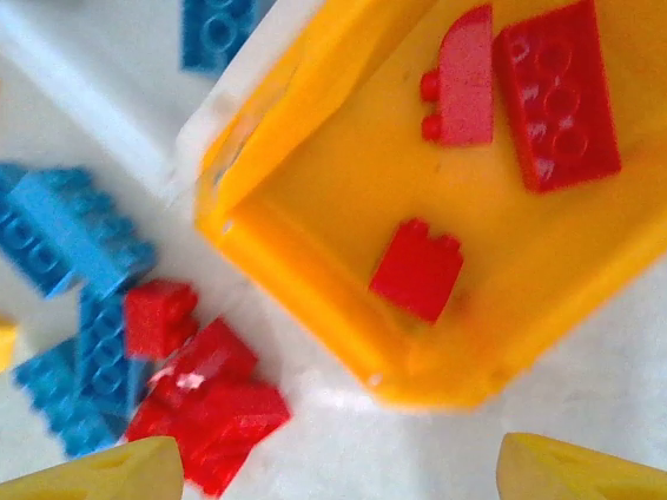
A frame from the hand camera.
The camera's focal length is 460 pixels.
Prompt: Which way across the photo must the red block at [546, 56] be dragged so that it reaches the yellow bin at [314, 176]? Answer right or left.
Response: Left.

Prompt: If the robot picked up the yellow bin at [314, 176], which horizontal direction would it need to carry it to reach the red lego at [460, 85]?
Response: Right.

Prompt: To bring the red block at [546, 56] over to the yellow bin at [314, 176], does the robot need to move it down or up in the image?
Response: Down.

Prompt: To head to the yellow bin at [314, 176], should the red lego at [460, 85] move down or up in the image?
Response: Down.

